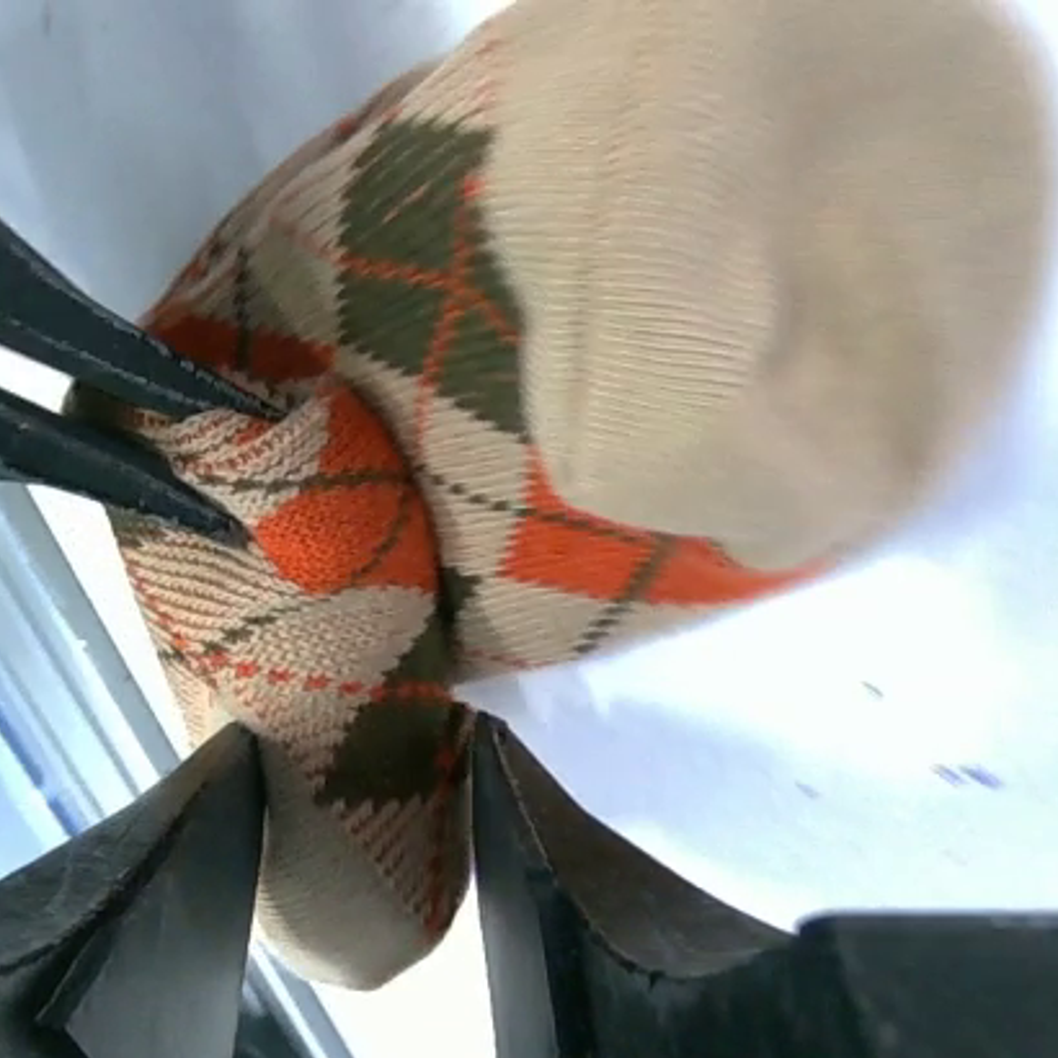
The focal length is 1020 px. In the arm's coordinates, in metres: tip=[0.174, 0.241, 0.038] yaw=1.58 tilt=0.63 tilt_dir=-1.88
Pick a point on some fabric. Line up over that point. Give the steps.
Fabric: pixel (620, 329)
Where the gripper would land: (366, 740)
Offset right in the picture ~ 0.031 m
Offset up in the picture ~ 0.071 m
Picture right, in the arm's axes = (cos(yaw), sin(yaw)) = (cos(1.58), sin(1.58)) = (-0.009, 1.000)
Picture up, in the arm's axes = (-sin(yaw), cos(yaw)) = (-1.000, -0.009)
Move = offset right * picture right + offset up * picture up = 0.031 * (-0.009, 1.000) + 0.071 * (-1.000, -0.009) = (-0.071, 0.030) m
Target = tip + move = (0.174, 0.241) + (-0.071, 0.030) = (0.103, 0.271) m
Length of the move = sqrt((-0.071)**2 + 0.030**2) = 0.077 m
Lined up before moving (within 0.02 m)? 0.077 >= 0.02, so no
